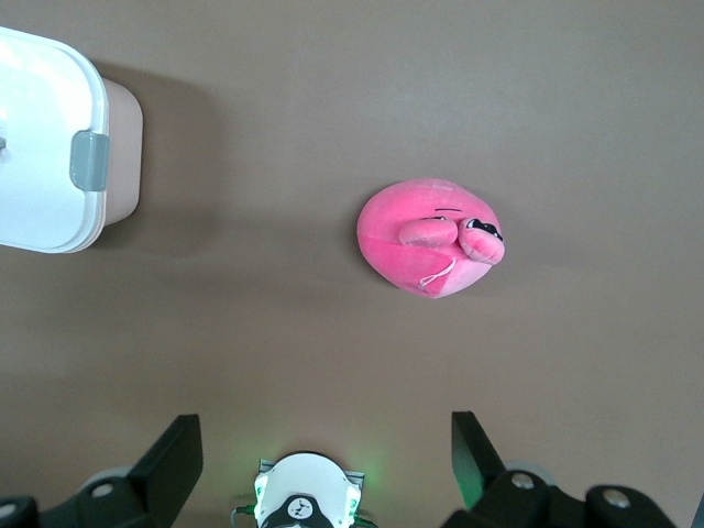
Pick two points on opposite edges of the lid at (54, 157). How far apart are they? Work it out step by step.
True size ~ 23.5 cm
Edge pixels: (54, 41), (54, 252)
Size in pixels = 252 - 41 = 211 px
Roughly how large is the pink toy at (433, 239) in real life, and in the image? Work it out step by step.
True size ~ 16.7 cm
Edge pixels: (383, 189), (475, 281)
Size in pixels = sqrt((475 - 383)**2 + (281 - 189)**2) = 130 px
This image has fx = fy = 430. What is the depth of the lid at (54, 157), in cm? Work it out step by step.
Distance = focal length * true size / size in pixels = 430 * 23.5 / 211 = 47.9 cm
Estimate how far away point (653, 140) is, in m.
0.585
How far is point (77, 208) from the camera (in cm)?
48.9
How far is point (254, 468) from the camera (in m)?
0.753
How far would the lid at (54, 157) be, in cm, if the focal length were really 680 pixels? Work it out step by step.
Distance = focal length * true size / size in pixels = 680 * 23.5 / 211 = 75.7 cm
